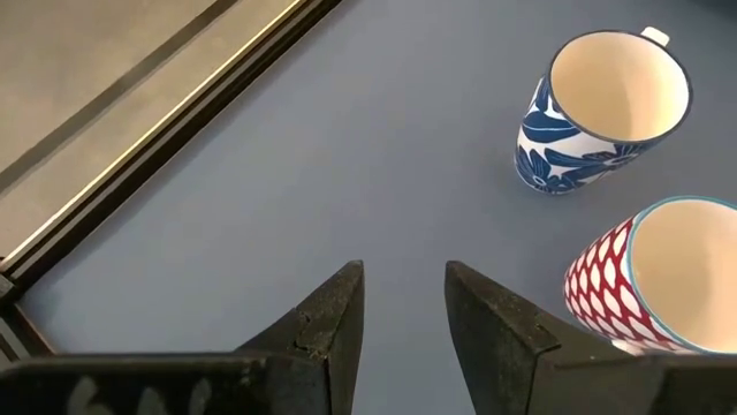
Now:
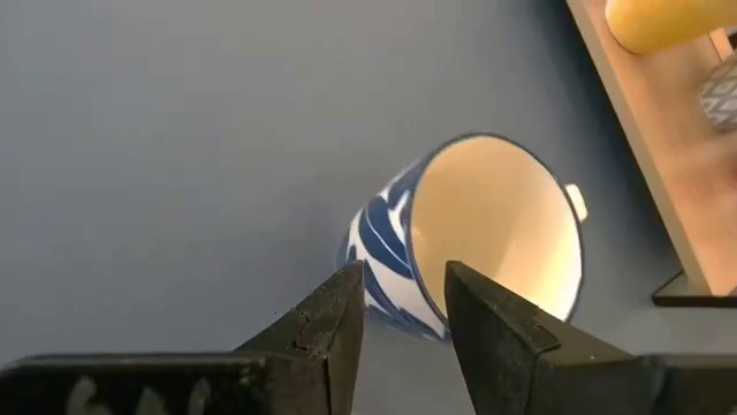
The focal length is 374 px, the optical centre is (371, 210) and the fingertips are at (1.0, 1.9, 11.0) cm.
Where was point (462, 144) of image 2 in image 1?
[569, 48]
